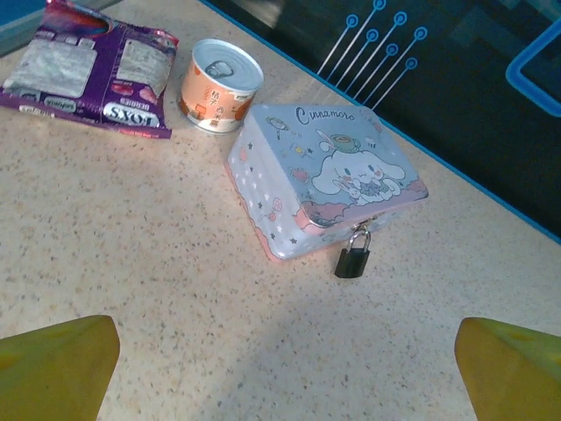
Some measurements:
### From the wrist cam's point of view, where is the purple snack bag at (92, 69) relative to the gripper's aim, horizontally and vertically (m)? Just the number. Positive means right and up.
(-0.174, +0.047)

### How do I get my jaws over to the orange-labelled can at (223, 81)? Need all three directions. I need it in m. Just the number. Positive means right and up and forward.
(-0.062, +0.035, +0.279)

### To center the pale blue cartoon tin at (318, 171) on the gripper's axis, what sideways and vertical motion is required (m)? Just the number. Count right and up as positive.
(+0.028, -0.031)

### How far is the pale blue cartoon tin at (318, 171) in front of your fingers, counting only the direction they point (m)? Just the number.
0.210

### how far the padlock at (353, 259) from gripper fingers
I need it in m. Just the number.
0.248

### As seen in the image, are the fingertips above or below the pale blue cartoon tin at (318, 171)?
below

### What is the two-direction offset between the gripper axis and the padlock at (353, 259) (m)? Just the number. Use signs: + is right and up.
(+0.066, -0.120)

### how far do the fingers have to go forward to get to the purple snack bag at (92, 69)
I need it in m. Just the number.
0.254

